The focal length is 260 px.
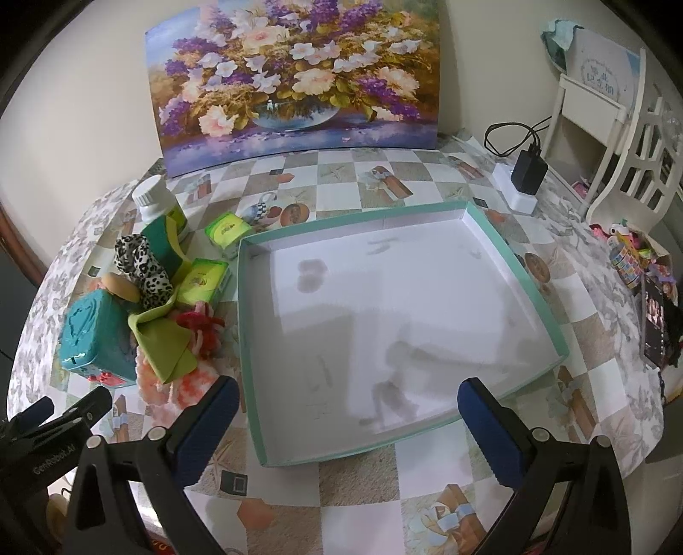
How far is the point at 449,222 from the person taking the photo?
0.318m

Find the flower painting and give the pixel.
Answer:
(294, 80)

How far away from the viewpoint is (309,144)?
441 mm

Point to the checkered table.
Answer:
(341, 483)

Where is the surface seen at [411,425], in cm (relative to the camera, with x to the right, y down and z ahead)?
(5.3, 10.0, 19.0)

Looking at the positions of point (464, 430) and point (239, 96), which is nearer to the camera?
point (464, 430)

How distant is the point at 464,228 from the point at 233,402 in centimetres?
32.6

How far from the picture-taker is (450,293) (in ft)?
0.844

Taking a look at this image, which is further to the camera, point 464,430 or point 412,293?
point 412,293

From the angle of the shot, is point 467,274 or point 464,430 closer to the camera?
point 464,430

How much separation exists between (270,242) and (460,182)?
0.317 metres

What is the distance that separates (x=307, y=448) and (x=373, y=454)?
5.3cm

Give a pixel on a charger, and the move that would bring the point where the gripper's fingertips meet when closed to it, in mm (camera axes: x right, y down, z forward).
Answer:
(526,170), offset (277, -236, 167)

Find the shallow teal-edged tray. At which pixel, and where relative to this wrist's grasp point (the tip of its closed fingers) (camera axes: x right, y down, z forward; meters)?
(405,313), offset (0.056, -0.024, 0.117)

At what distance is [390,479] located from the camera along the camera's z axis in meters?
0.167

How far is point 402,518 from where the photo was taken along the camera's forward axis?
0.480ft

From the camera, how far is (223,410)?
8.9 centimetres

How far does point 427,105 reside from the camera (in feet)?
1.263

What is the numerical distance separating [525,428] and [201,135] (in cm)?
61.5

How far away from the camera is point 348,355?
8.86 inches

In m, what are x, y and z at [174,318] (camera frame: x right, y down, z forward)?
(-0.163, 0.017, 0.211)
